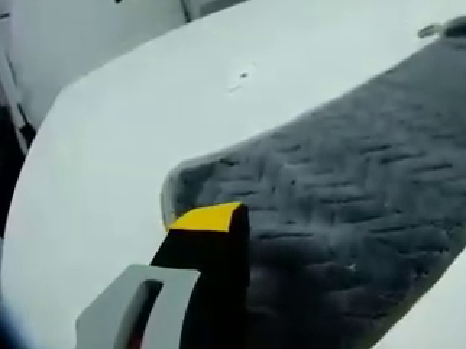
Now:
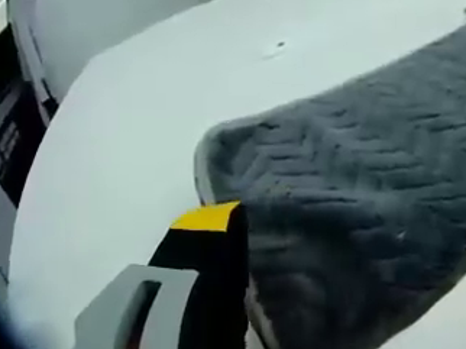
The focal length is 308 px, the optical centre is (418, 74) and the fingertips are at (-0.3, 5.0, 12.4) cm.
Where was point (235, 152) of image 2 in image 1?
[198, 190]
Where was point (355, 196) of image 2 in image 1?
[310, 230]
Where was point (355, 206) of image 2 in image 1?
[310, 240]
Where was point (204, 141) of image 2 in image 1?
[169, 180]
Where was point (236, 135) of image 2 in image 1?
[198, 173]
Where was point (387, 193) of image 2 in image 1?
[340, 226]
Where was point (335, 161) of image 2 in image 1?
[291, 196]
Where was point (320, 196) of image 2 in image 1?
[277, 231]
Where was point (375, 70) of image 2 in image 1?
[329, 102]
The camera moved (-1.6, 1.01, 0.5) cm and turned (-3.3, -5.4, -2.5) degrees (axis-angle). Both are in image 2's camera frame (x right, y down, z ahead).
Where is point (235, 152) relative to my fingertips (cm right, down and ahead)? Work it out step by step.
Same point in image 1: (198, 190)
Lens distortion: too large to triangulate
Depth ≈ 18.0 cm
Right of the camera ≈ -12.7 cm
Down from the camera ≈ 5.4 cm
Offset = (right, down, depth) - fingertips = (-12.7, 5.4, 18.0) - (-0.3, 5.0, 12.4) = (-12.4, 0.4, 5.6) cm
If I closed now, would that point be between the fingertips? no
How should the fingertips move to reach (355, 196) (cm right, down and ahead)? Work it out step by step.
Same point in image 1: (310, 230)
Lens distortion: too large to triangulate
Depth ≈ 15.7 cm
Right of the camera ≈ -3.5 cm
Down from the camera ≈ 6.6 cm
Offset = (right, down, depth) - fingertips = (-3.5, 6.6, 15.7) - (-0.3, 5.0, 12.4) = (-3.2, 1.6, 3.3) cm
If I closed now, would that point be between the fingertips? no
